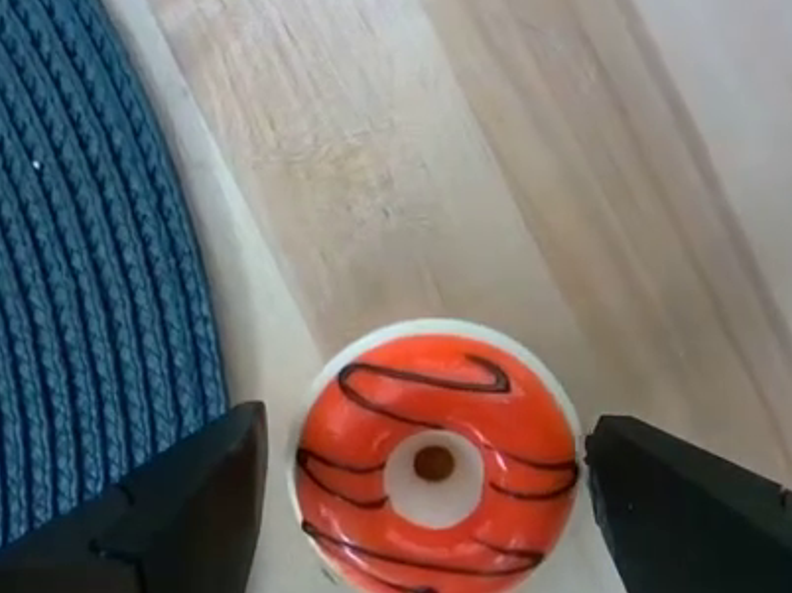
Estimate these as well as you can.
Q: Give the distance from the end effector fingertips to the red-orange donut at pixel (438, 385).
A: 1.4 cm
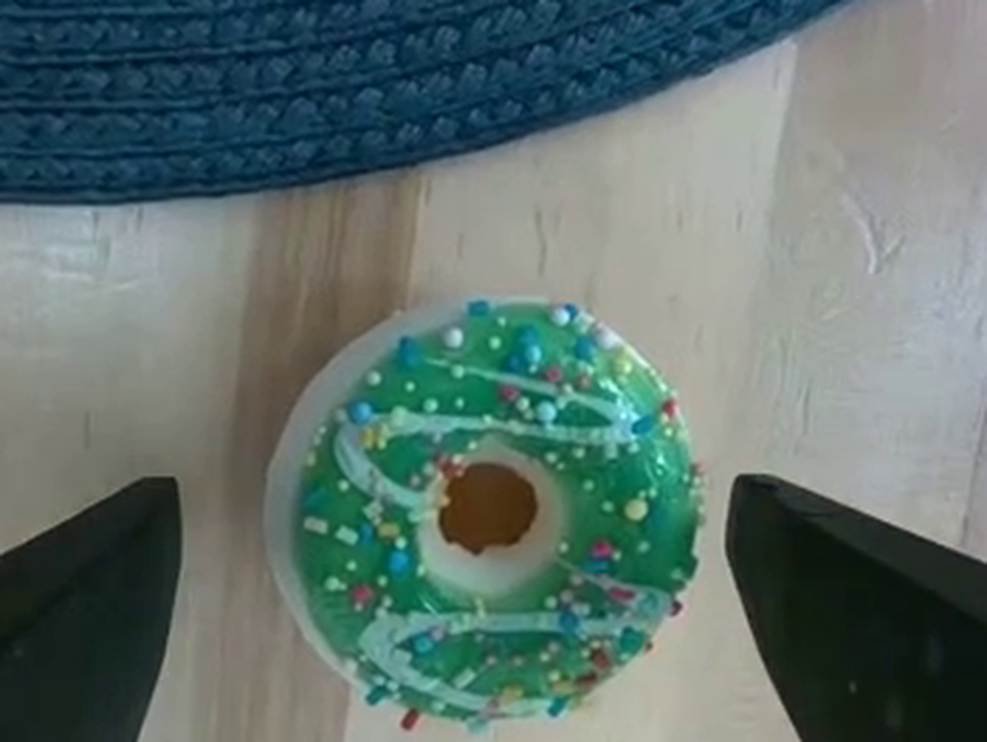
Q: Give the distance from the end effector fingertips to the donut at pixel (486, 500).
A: 0.5 cm
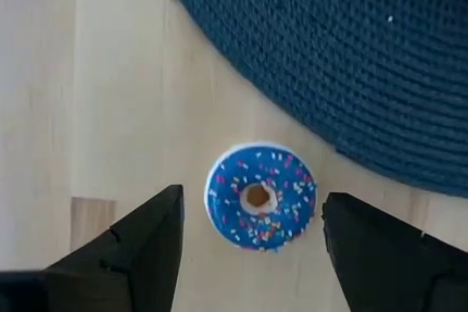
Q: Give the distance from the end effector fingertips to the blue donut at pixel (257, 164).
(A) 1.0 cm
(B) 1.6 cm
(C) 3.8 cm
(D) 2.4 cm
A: (C)
